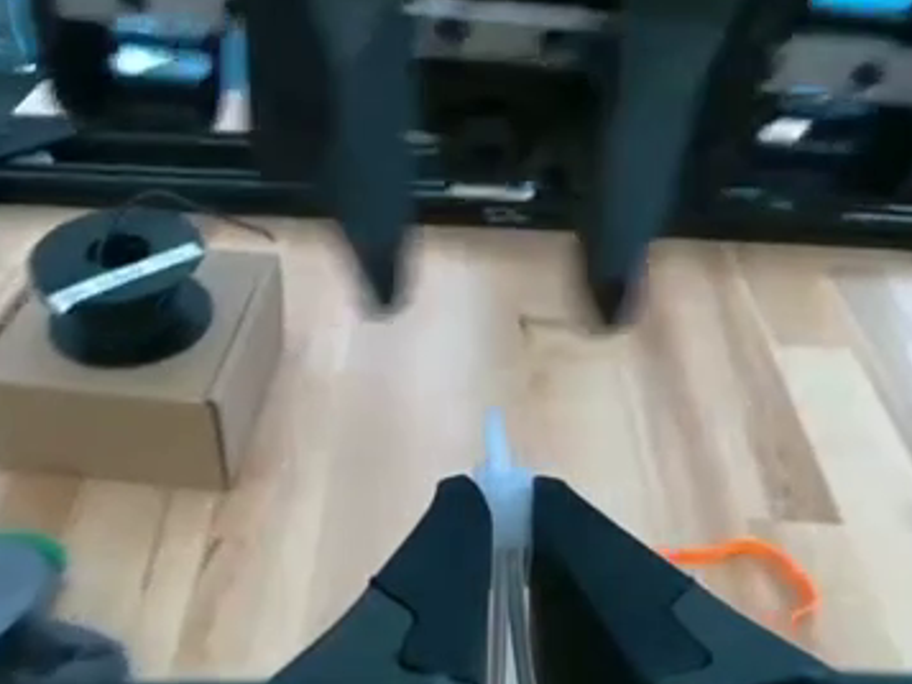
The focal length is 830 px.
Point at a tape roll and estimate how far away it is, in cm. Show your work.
Pixel: (113, 261)
Endpoints: (51, 305), (194, 269)
Apparent span = √((194 − 51)² + (305 − 269)²) = 147 px
Real span ≈ 5.5 cm
Distance from the camera = focal length × real span / apparent span = 830 × 5.5 / 147 = 31.1 cm
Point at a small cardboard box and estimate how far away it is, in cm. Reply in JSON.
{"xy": [149, 424], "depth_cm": 32.5}
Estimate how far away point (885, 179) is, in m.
0.178
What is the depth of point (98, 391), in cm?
31.7
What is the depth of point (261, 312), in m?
0.372
